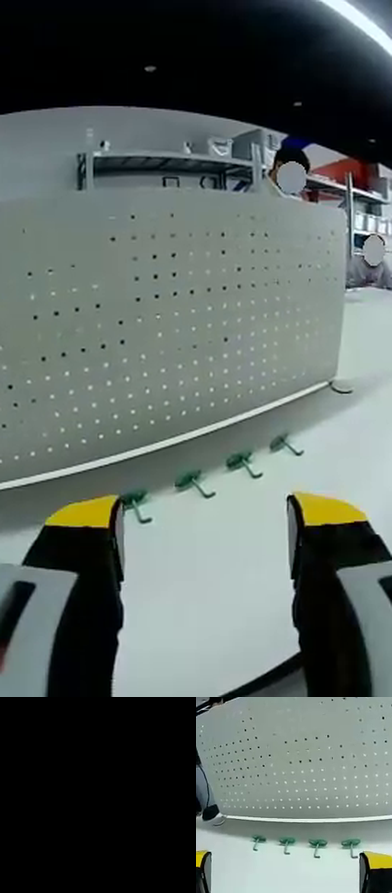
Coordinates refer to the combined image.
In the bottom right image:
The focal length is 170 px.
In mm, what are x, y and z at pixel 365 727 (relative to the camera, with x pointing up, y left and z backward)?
(138, -154, -329)

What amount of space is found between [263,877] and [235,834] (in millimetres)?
205

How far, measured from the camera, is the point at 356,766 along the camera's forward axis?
0.38m

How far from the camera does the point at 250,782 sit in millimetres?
492

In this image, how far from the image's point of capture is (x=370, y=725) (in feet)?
1.06

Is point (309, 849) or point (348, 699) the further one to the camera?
point (309, 849)

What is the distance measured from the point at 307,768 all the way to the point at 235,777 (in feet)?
0.73

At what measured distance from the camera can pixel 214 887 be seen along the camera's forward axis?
31.9 cm

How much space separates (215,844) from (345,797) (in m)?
0.39

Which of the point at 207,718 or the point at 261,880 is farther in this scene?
the point at 207,718

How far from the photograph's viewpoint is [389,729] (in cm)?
31.3

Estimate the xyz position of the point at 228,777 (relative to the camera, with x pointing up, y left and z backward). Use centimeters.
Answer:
(5.2, 20.2, -51.0)

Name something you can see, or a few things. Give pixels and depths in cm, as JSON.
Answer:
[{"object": "white perforated mounting plate", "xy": [338, 760], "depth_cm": 38.2}]

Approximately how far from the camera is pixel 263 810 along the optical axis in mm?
529

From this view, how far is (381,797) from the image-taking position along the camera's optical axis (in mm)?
393

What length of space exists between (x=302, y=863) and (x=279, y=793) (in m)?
0.20

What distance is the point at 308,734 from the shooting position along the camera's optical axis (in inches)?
14.74

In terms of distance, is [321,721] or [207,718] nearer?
[321,721]
